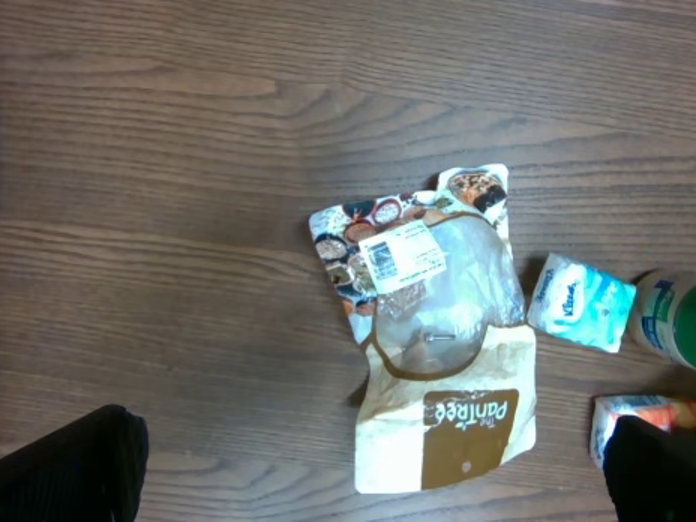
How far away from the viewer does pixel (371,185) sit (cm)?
Approx. 36.2 cm.

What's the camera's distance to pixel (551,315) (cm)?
Approx. 31.9 cm.

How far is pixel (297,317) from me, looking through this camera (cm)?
Approx. 36.7 cm.

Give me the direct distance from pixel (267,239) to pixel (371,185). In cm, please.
Approx. 8.6 cm.

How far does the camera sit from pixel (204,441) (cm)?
Approx. 37.3 cm.

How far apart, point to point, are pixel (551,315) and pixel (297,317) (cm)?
Approx. 18.0 cm.

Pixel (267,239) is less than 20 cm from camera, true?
No.

